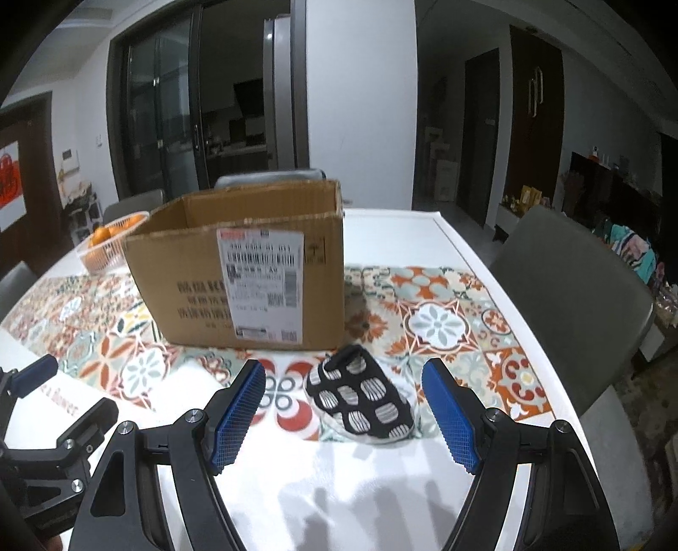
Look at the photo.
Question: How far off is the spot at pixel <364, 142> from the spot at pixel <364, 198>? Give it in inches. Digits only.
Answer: 13.0

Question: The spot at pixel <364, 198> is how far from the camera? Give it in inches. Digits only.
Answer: 56.3

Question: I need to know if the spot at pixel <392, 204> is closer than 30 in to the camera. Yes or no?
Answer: No.

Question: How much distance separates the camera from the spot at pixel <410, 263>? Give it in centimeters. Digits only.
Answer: 43.4

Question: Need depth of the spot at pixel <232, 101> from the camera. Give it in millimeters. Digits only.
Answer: 2642

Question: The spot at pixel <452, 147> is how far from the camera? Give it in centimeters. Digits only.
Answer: 296.3

